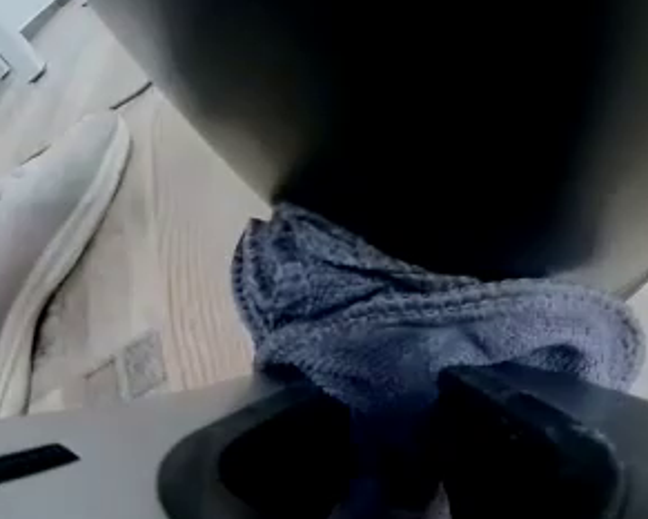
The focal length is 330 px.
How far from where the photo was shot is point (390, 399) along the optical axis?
0.092m

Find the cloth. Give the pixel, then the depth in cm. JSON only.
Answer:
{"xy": [426, 328], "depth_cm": 8.8}

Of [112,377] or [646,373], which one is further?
[112,377]

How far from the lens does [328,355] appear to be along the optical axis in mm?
92

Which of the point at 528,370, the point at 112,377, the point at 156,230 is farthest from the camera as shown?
the point at 156,230

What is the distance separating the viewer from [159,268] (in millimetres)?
213

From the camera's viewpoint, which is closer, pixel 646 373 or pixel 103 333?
pixel 646 373

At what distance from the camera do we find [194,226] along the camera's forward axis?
0.216 metres

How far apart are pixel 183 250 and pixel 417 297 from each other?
167 millimetres

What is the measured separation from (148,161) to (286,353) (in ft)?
0.796

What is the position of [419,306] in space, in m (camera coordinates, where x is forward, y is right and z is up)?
(0.087, 0.025, -0.013)

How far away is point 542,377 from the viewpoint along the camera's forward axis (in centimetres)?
7.5

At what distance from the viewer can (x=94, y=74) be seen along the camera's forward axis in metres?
0.448

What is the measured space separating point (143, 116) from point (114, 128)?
0.042m

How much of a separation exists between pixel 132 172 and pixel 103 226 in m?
0.050

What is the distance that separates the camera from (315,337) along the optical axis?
3.66 inches

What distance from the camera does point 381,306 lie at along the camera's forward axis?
3.47 inches

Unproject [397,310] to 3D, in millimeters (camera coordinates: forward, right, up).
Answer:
(88, 19, -14)
